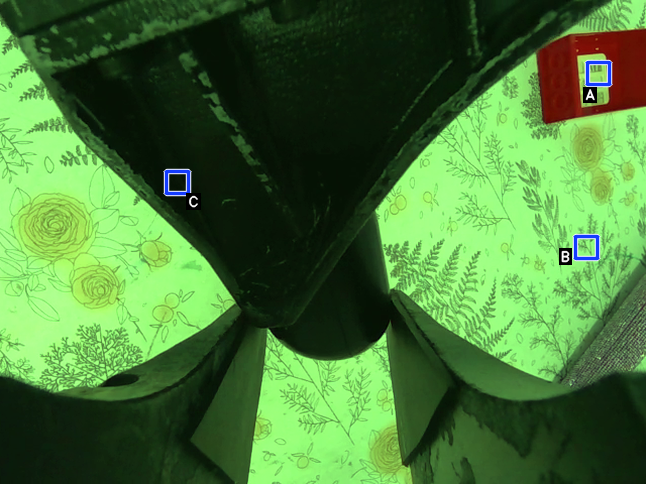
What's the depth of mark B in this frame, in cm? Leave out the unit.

40.2

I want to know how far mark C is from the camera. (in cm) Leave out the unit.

8.5

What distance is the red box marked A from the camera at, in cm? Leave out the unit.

38.8

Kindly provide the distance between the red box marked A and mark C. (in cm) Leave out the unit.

43.3

